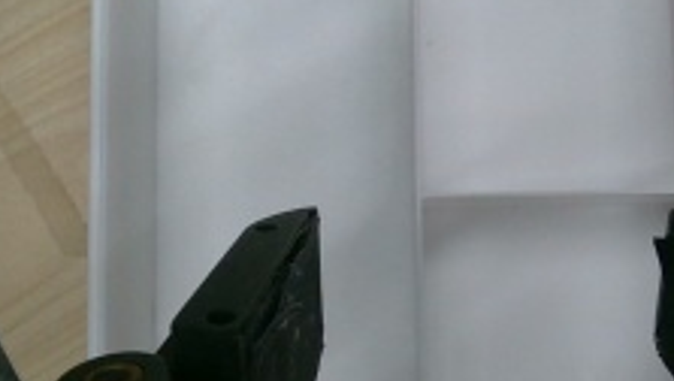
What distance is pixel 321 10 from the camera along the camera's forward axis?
19.5 centimetres

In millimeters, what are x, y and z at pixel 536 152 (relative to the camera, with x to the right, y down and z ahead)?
(57, -11, 181)

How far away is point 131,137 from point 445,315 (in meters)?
0.10

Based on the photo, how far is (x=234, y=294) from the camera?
8.0cm

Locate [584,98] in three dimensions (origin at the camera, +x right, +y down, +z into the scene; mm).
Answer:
(71, -27, 181)

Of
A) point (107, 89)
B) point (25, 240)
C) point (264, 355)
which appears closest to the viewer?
point (264, 355)

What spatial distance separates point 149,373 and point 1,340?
14.8cm

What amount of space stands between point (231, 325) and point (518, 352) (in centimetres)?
12.3

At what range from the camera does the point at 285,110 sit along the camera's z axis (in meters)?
0.19

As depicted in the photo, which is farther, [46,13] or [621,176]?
[46,13]

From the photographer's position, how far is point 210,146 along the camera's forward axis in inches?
7.66

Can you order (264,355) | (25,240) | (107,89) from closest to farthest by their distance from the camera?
1. (264,355)
2. (107,89)
3. (25,240)

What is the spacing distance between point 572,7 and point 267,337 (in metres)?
0.15

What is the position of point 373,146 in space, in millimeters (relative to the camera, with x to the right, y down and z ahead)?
(11, -12, 188)

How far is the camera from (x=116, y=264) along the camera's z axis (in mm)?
171

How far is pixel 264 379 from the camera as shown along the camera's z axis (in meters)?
0.08

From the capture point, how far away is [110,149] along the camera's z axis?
17.1cm

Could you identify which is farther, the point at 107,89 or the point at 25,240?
the point at 25,240

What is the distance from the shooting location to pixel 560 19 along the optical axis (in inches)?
7.27

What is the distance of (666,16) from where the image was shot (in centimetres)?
18.0

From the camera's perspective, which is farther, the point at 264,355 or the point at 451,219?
the point at 451,219

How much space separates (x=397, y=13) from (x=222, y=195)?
7.2 centimetres

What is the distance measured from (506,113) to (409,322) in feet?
0.21
